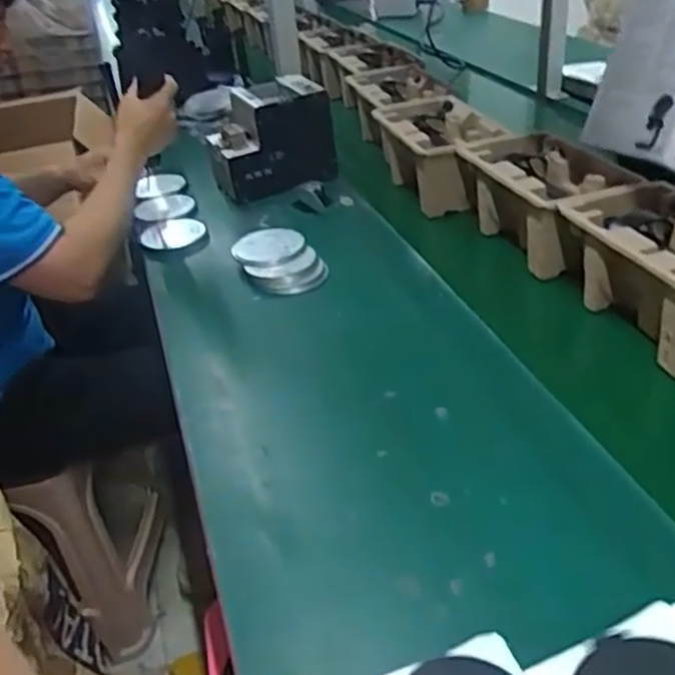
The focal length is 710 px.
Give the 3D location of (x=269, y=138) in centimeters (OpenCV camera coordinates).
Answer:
(-10.8, -31.8, 113.6)

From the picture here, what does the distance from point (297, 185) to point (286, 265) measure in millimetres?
240

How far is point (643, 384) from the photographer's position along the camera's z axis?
73.5 centimetres

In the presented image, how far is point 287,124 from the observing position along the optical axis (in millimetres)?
1138

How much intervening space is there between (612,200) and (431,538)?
47.7 centimetres

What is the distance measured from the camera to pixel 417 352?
0.77m

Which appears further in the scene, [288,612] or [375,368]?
[375,368]

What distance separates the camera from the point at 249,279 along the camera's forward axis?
36.62 inches

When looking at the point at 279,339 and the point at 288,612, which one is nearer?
the point at 288,612

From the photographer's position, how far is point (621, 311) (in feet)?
2.67

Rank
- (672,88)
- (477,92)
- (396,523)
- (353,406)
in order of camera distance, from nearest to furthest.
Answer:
1. (396,523)
2. (353,406)
3. (672,88)
4. (477,92)

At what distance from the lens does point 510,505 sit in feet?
1.91

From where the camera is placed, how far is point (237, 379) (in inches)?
30.96

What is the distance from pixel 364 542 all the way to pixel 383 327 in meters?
0.31

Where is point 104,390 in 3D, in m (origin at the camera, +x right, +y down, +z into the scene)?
(-0.389, 0.088, 1.190)

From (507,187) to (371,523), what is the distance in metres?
0.47

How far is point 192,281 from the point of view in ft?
3.22

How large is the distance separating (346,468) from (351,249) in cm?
39.3

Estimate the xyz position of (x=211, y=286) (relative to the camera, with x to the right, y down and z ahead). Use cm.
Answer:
(-17.0, -6.8, 96.0)

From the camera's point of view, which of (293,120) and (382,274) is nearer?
(382,274)

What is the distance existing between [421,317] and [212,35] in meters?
1.24

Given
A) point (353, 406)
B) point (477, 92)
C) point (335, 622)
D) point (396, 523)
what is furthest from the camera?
point (477, 92)

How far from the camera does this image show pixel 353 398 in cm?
72.7
